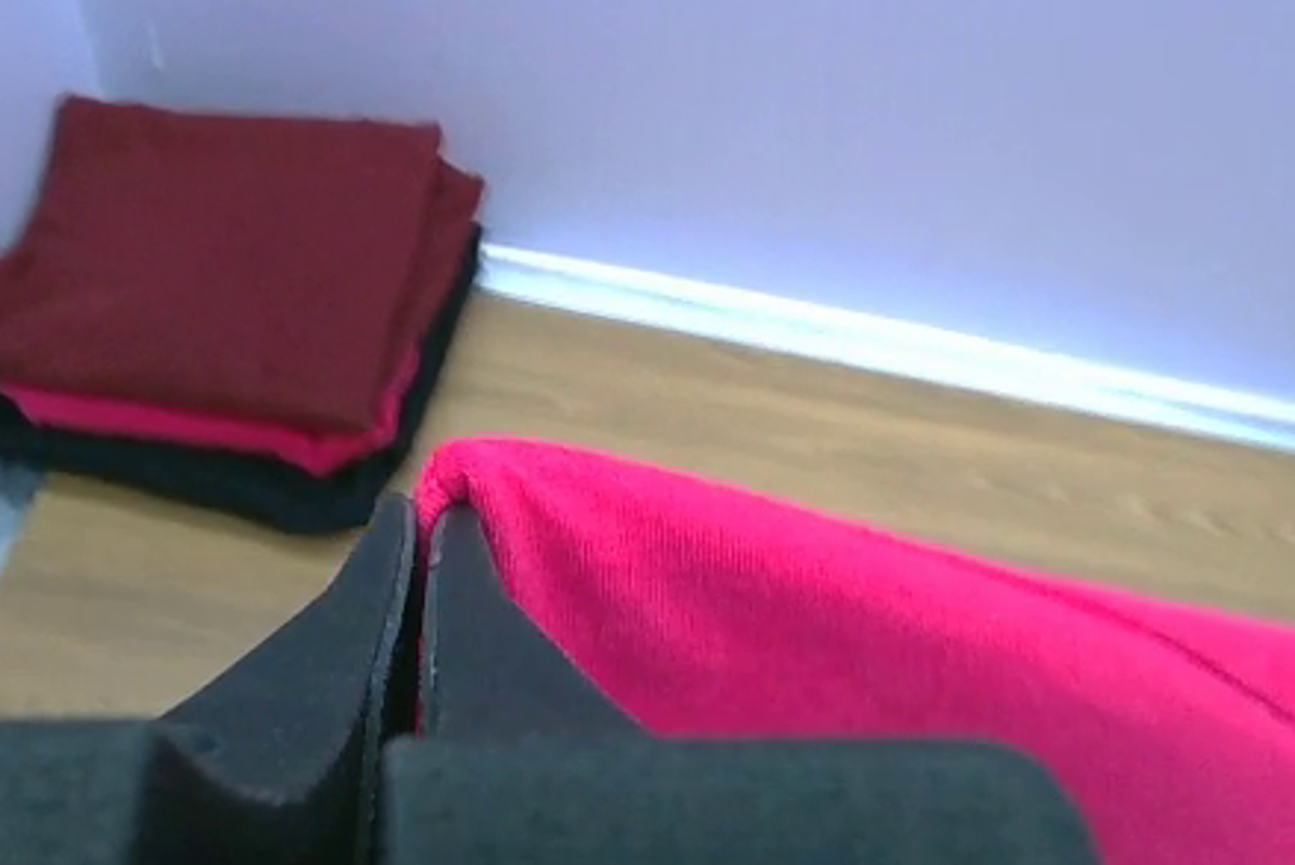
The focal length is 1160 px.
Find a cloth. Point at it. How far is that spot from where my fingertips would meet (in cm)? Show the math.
Where the fingertips would meet: pixel (432, 509), depth ≈ 14.9 cm
Cloth: pixel (237, 264), depth ≈ 58.1 cm
Forward = object depth − fingertip depth = 58.1 − 14.9 = 43.2 cm
Right of the fingertips ≈ -11.5 cm
Down from the fingertips ≈ -7.6 cm
Total distance = √(forward² + right² + down²) = √(43.2² + (-11.5)² + (-7.6)²) = 45.3 cm
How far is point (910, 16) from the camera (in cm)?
56.6
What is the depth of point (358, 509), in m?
0.582
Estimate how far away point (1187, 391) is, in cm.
70.3
